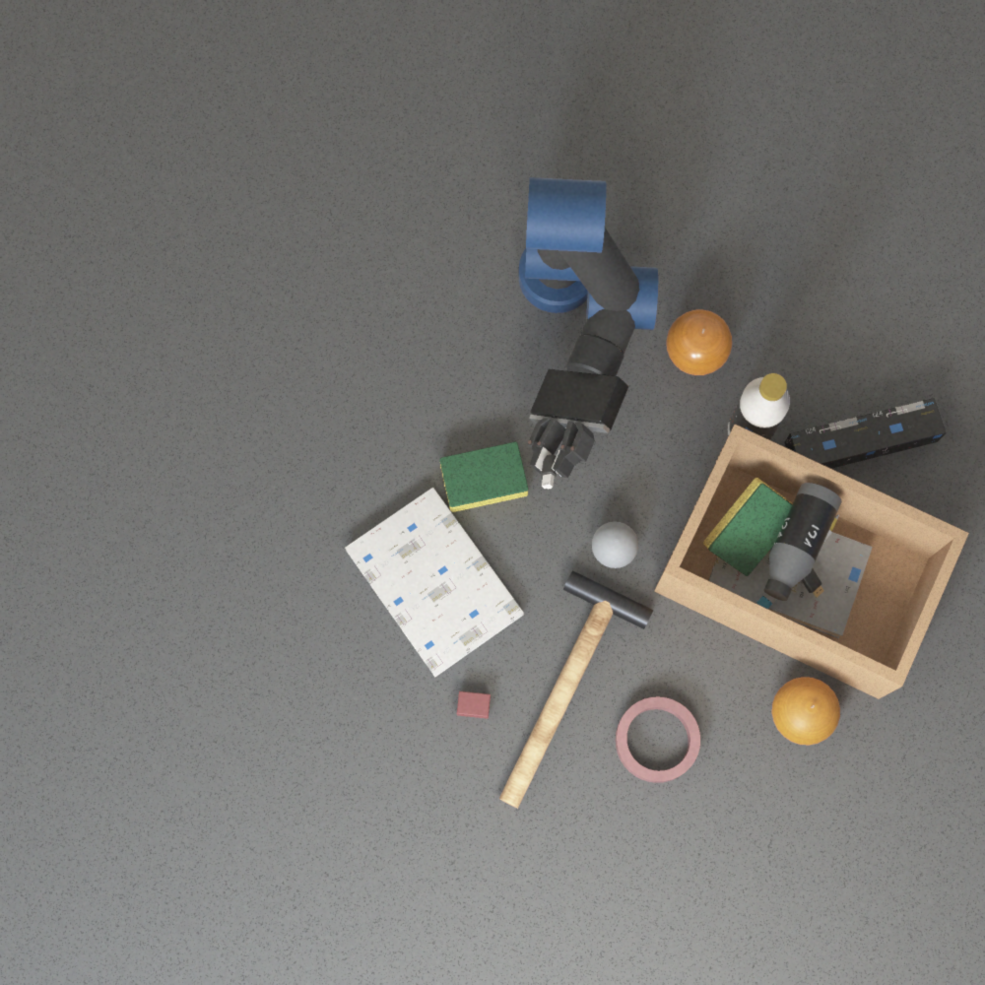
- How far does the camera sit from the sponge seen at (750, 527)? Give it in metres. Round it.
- 2.0 m
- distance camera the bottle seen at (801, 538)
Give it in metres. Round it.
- 1.9 m
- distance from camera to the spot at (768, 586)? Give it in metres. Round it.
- 1.9 m
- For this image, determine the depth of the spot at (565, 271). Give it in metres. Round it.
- 2.0 m
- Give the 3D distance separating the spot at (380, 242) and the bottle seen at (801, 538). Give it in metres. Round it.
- 0.7 m
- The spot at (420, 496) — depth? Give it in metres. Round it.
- 2.0 m
